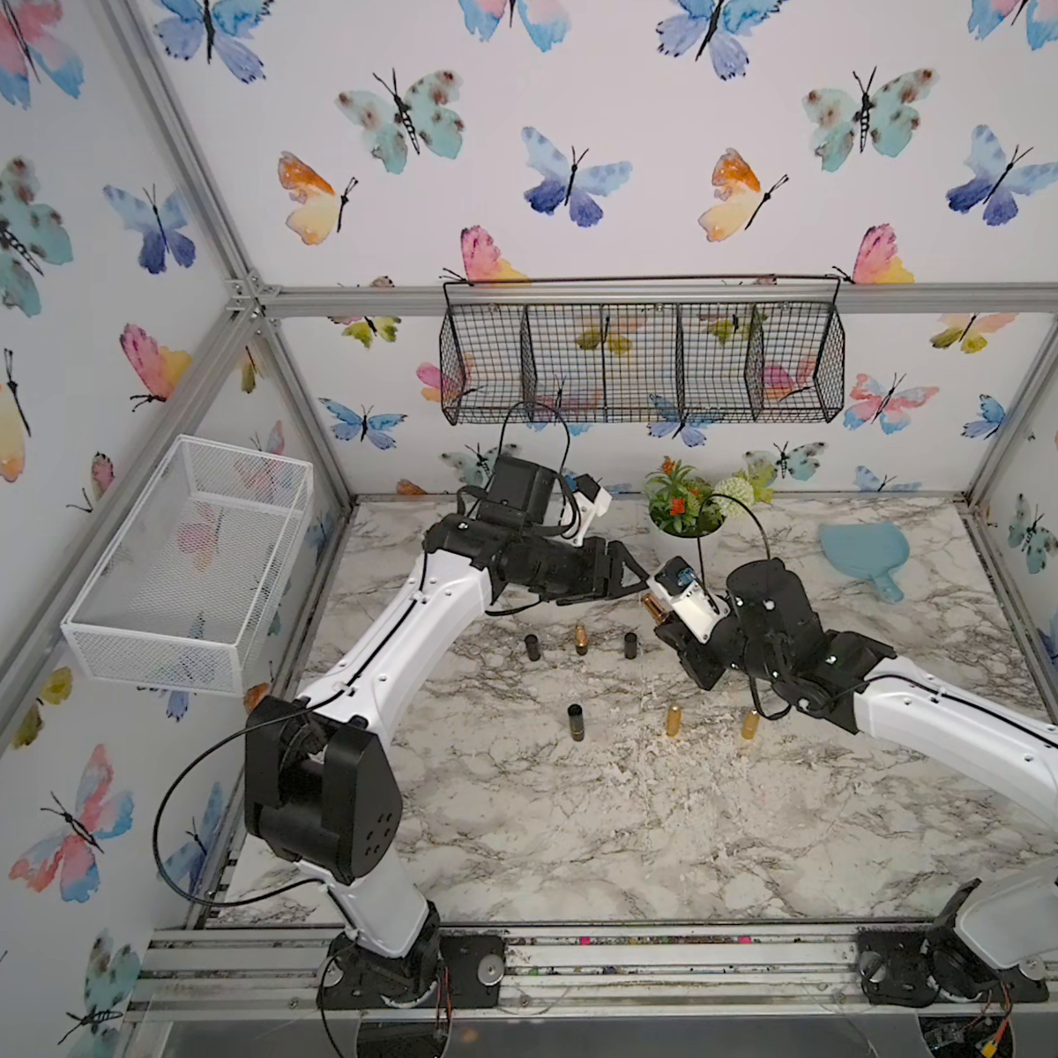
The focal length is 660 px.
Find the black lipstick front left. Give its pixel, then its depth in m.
(577, 726), 0.905 m
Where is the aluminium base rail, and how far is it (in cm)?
(693, 967), 76.7 cm
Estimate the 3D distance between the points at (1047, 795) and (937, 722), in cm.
8.7
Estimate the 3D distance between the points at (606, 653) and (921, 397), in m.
0.679
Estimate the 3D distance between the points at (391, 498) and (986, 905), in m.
1.097
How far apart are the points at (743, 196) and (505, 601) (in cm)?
68.5
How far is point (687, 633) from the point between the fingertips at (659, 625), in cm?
9.7
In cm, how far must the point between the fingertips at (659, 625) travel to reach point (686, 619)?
10.3
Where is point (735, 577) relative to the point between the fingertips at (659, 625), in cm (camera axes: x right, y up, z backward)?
6.7, 6.3, 16.5
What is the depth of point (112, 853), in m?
0.719
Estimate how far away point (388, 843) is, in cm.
50.7
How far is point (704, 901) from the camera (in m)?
0.808
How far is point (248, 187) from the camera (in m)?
0.858
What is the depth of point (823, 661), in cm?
60.3
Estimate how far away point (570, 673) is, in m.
1.006
